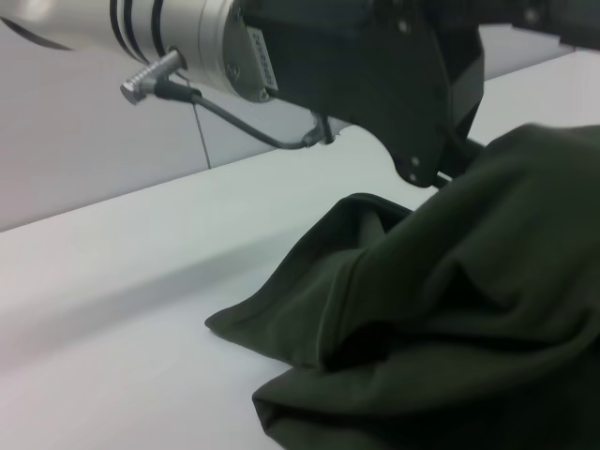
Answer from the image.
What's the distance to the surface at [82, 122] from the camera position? About 74 cm.
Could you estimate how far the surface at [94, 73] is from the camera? About 73 cm.
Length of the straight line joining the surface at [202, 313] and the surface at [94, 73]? About 43 cm.
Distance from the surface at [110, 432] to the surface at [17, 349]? About 16 cm.
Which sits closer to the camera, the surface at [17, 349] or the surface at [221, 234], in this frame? The surface at [17, 349].
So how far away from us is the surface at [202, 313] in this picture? About 45 cm.
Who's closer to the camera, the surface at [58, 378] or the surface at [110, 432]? The surface at [110, 432].
